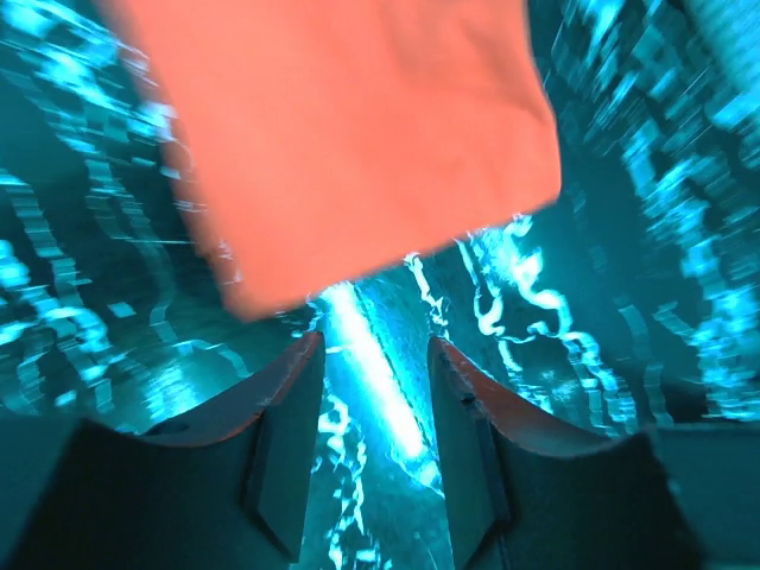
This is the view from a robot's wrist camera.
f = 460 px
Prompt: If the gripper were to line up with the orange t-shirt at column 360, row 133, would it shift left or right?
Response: left

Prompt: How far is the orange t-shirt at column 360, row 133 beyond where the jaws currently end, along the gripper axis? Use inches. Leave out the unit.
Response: 6.8

